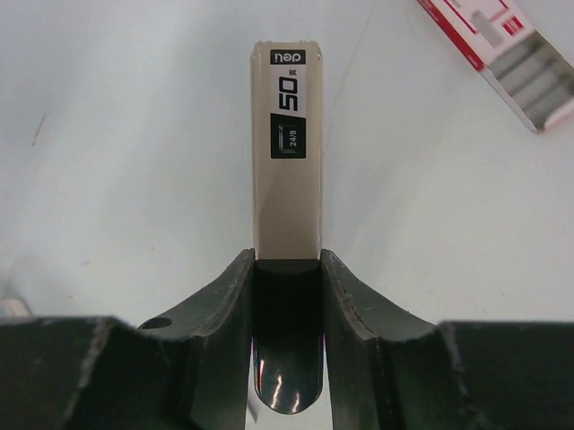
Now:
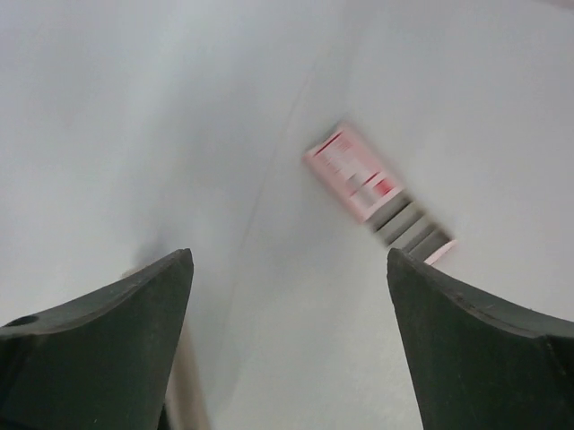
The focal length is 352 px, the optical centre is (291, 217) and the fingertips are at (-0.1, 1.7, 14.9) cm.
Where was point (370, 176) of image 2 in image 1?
[496, 12]
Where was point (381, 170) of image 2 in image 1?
[508, 6]
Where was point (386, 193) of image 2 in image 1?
[514, 33]
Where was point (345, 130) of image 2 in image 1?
out of view
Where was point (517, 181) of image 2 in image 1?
out of view
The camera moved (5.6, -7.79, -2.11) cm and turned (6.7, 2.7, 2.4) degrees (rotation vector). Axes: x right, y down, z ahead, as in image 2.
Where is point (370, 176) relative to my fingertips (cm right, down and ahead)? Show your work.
Same point in image 1: (496, 12)
Lens distortion: small
Corrected for the turn = (496, 12) rotated by (-6.7, -2.7, -2.4) degrees = (456, 61)
Parallax in y = 61 - 176 = -115 px
Pixels from centre = 61 - 217 = -156 px
Depth = (focal length * move down - pixels from centre * move ahead) / parallax = (352 * (-7.79) - (-156) * (-2.11)) / (-115) = (-2742.08 - 329.16) / (-115) = -3071.24 / (-115) = 26.7 cm
Right of the camera = (x - centre x) * depth / focal length = (370 - 291) * 26.7 / 352 = 6.0 cm
Down from the camera = (y - centre y) * depth / focal length = (176 - 217) * 26.7 / 352 = -3.1 cm
Offset = (right, down, depth) - fingertips = (6.0, -3.1, 26.7) - (-0.1, 1.7, 14.9) = (6.1, -4.8, 11.8) cm
Between the fingers? no
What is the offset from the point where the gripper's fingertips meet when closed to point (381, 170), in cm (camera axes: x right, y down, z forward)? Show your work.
Same point in image 1: (508, 6)
Lens distortion: small
Corrected for the turn = (508, 6) rotated by (-6.7, -2.7, -2.4) degrees = (466, 55)
Parallax in y = 55 - 170 = -115 px
Pixels from centre = 55 - 217 = -162 px
Depth = (focal length * move down - pixels from centre * move ahead) / parallax = (352 * (-7.79) - (-162) * (-2.11)) / (-115) = (-2742.08 - 341.82) / (-115) = -3083.9 / (-115) = 26.8 cm
Right of the camera = (x - centre x) * depth / focal length = (381 - 291) * 26.8 / 352 = 6.9 cm
Down from the camera = (y - centre y) * depth / focal length = (170 - 217) * 26.8 / 352 = -3.6 cm
Offset = (right, down, depth) - fingertips = (6.9, -3.6, 26.8) - (-0.1, 1.7, 14.9) = (7.0, -5.3, 11.9) cm
Between the fingers? no
